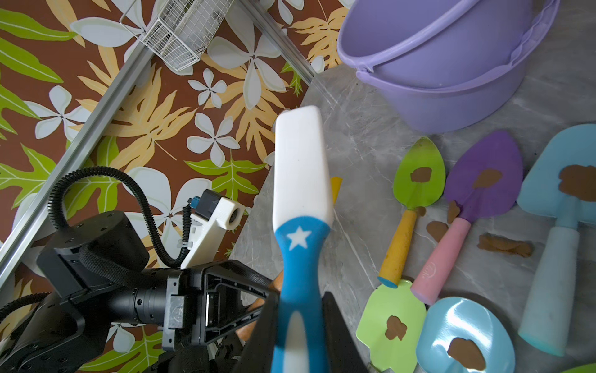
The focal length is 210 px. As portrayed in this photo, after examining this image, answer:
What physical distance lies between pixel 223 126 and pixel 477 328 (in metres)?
0.646

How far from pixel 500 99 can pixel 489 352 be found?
27.0 cm

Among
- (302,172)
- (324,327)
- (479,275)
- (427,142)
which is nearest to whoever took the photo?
(324,327)

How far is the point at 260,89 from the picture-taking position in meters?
0.680

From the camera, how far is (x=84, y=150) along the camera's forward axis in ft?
1.413

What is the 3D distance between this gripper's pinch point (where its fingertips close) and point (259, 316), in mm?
22

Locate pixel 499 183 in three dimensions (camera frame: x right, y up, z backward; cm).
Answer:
(23.9, 0.2, -24.5)

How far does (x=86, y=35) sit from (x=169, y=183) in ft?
1.061

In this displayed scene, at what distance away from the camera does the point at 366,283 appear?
1.032ft

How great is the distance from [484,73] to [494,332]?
9.68 inches

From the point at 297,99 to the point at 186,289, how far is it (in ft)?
2.279

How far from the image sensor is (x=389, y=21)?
0.325 m

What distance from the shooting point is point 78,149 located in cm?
42.6

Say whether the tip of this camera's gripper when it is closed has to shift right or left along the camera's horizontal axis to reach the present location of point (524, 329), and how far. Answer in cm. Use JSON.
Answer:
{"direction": "right", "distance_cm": 19.3}

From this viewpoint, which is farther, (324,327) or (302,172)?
(302,172)

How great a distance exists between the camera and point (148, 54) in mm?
475

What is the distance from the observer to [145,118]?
0.505 m

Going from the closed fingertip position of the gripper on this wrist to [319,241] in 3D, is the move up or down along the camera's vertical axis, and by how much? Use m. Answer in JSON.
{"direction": "up", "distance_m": 0.026}

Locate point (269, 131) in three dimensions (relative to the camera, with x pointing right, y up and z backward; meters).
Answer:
(-0.092, 0.172, -0.716)

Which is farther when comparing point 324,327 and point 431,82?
point 431,82

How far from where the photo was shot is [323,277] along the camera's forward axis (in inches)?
14.54

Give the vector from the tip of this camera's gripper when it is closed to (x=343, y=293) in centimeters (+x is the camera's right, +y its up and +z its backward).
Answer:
(7.4, -10.8, -23.8)

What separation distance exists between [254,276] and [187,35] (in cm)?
43.7

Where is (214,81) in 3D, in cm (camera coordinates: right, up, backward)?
(-23.1, 27.5, -59.0)

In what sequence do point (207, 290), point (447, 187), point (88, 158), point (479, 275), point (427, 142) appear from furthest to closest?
point (88, 158), point (427, 142), point (447, 187), point (479, 275), point (207, 290)

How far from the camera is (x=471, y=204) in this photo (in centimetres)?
25.7
